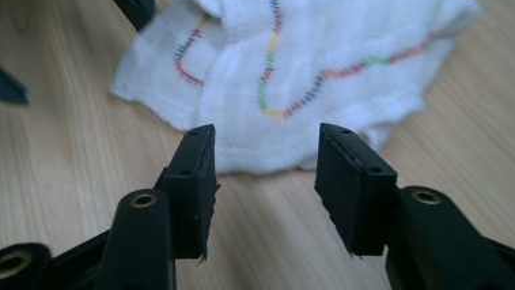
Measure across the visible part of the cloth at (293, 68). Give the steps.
Actual size ≈ 18.3 cm
Edges: (117, 68), (438, 68)
Size in pixels = 438 - 117 = 321 px
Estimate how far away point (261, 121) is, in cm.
13.7
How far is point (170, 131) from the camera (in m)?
0.142
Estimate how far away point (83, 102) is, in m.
0.145
